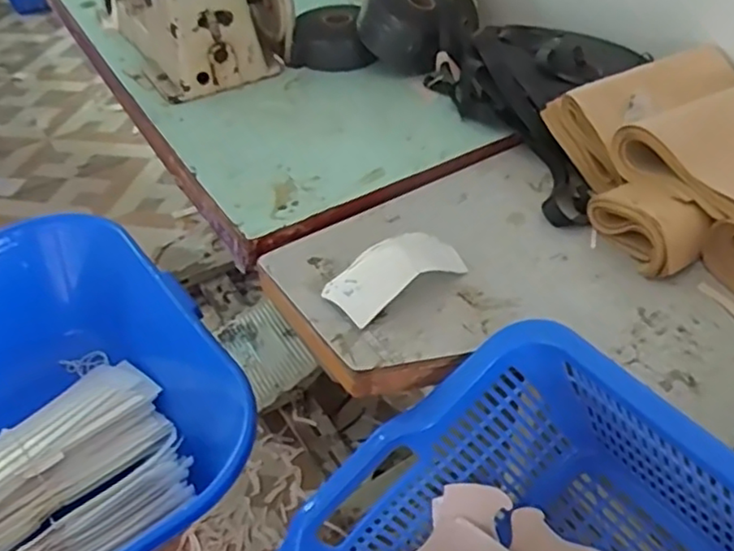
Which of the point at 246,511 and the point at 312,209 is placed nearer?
the point at 312,209

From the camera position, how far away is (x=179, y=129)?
0.78m

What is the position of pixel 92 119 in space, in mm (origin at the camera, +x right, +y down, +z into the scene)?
(-924, -525, 2239)

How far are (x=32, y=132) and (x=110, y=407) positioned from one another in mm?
1742

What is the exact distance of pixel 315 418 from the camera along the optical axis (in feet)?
4.31

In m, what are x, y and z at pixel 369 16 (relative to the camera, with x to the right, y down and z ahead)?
(0.003, -0.341, 0.859)

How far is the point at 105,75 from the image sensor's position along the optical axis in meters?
0.94

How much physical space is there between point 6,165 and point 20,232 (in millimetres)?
1397

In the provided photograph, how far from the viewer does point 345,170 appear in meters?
0.72

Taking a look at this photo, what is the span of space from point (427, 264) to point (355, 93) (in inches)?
14.85

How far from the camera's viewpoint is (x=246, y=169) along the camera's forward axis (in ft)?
2.38

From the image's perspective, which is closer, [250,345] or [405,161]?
[405,161]

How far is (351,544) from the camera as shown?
528mm

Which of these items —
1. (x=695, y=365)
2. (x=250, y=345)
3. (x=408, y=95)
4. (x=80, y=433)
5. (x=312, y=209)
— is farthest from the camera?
(x=250, y=345)

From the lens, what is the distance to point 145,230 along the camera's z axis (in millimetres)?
1820

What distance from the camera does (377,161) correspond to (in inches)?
28.37

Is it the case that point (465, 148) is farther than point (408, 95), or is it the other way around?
point (408, 95)

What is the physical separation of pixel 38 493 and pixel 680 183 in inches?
28.49

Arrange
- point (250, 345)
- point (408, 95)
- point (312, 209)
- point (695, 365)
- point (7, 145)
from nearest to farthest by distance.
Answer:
point (695, 365)
point (312, 209)
point (408, 95)
point (250, 345)
point (7, 145)

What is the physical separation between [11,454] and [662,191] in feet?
2.40

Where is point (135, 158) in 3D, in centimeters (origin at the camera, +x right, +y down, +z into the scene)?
(-71.7, -36.4, 205.0)

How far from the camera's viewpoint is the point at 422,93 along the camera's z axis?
2.755 feet

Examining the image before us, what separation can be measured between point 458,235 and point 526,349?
0.565 feet
